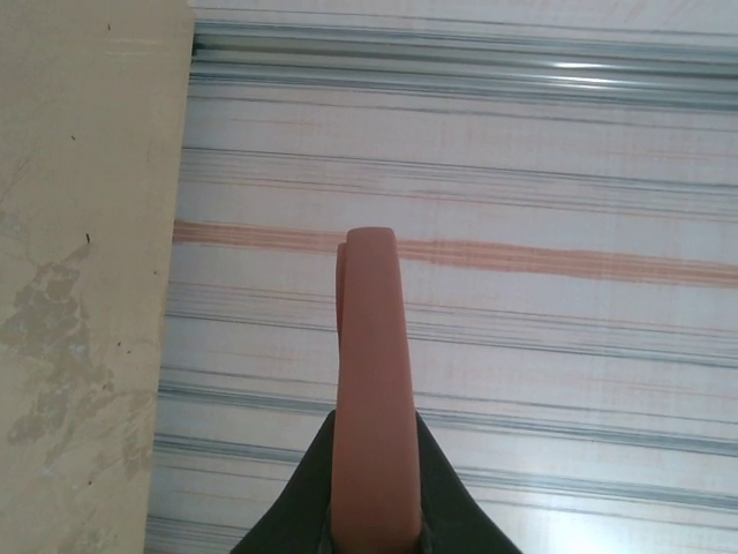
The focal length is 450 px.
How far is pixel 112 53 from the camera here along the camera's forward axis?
0.419 metres

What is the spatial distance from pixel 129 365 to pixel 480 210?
0.471m

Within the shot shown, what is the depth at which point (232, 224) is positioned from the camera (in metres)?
0.629

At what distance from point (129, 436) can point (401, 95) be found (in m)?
0.546

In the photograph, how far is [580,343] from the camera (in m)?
0.602

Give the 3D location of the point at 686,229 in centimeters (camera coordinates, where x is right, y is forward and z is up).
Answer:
(43.2, 59.6, 6.0)

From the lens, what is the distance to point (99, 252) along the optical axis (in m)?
0.427

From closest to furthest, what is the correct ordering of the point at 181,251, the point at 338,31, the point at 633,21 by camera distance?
the point at 633,21 < the point at 338,31 < the point at 181,251

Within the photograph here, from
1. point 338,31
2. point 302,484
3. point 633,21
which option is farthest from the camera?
point 338,31

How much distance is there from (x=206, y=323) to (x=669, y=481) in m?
0.661

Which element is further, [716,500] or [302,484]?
[716,500]

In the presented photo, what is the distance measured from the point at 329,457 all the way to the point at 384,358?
0.73 inches

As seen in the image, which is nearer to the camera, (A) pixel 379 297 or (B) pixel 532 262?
(A) pixel 379 297

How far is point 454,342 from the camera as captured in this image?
61.1 cm

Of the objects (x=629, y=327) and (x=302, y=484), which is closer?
(x=302, y=484)

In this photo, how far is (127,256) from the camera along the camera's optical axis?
0.472 m

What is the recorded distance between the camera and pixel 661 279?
59.7 centimetres

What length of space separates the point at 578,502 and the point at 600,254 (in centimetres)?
33.5

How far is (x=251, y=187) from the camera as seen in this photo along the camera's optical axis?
0.628 m

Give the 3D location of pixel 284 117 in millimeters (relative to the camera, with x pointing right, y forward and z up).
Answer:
(-112, 626, 219)

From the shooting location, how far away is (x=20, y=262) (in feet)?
1.102

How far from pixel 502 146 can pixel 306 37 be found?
299 millimetres

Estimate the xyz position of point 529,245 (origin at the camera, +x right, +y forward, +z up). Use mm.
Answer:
(224, 607, 39)
